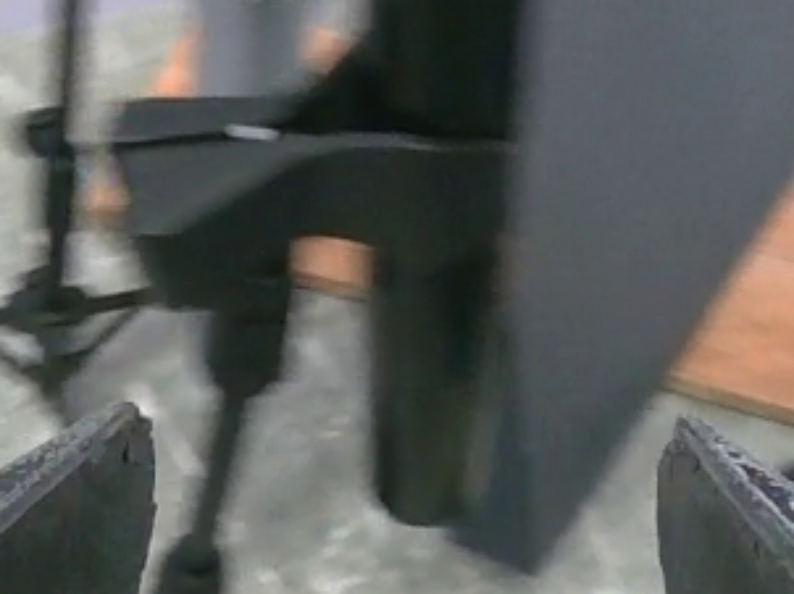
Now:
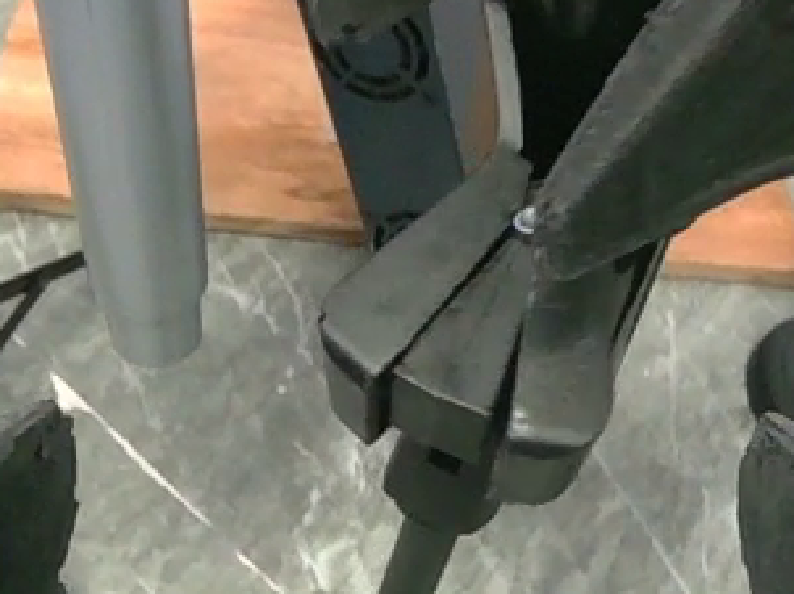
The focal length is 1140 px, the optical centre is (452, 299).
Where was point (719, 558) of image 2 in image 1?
out of view
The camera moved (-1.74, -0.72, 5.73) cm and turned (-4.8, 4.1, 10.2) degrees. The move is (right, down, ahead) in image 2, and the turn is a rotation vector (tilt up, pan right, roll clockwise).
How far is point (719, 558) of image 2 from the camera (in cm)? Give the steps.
Same point in image 1: out of view, so can't triangulate
Depth ≈ 50.1 cm
